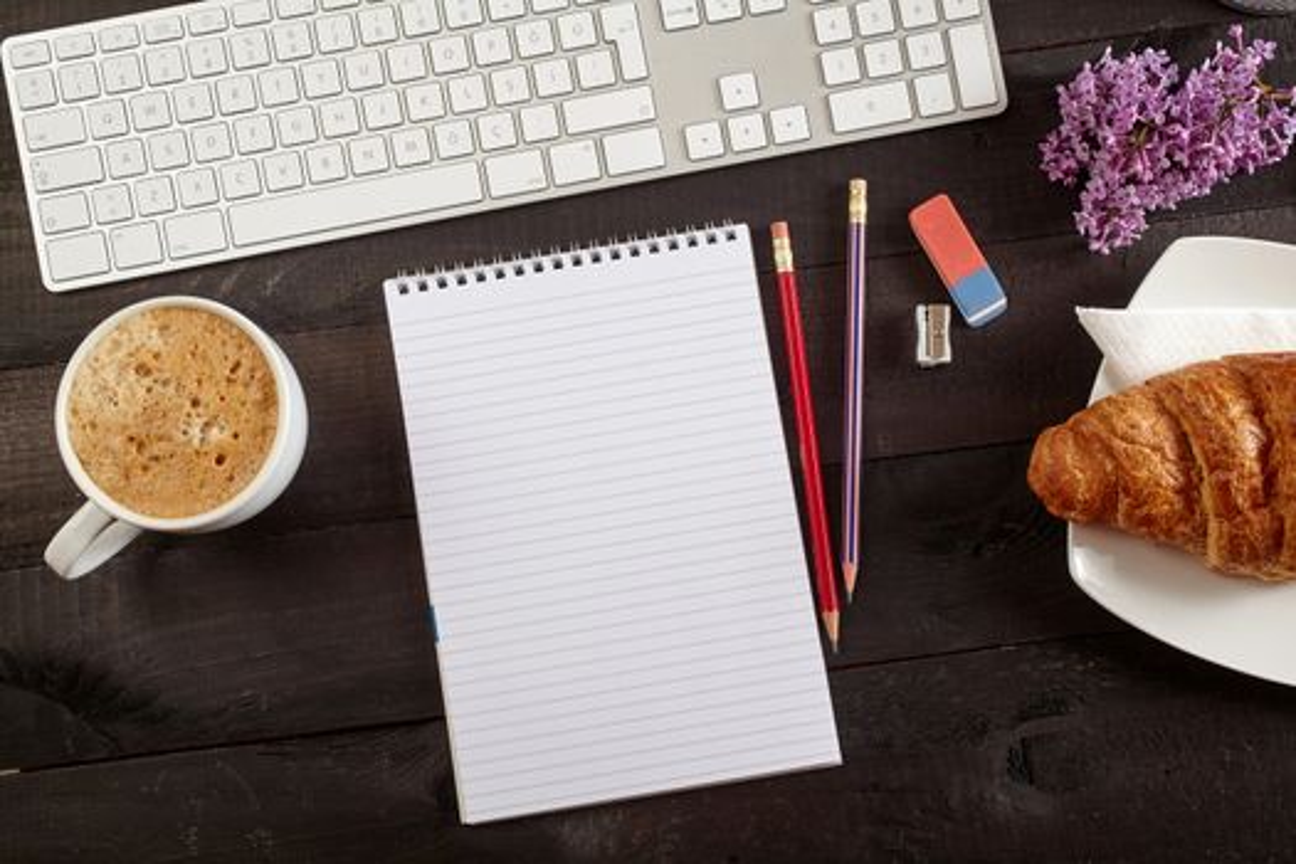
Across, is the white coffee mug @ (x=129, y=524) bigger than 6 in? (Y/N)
N
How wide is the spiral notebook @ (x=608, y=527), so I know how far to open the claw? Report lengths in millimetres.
About 151 mm, judging by the image.
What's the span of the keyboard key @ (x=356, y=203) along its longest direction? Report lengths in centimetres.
Best guess, 10.4 cm.
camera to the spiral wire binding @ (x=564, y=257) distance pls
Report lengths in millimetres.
Roughly 785 mm from the viewpoint.
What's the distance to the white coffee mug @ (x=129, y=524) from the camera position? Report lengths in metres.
The camera is 0.731 m from the white coffee mug @ (x=129, y=524).
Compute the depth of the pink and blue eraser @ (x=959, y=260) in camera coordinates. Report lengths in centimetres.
Around 78.5 cm.
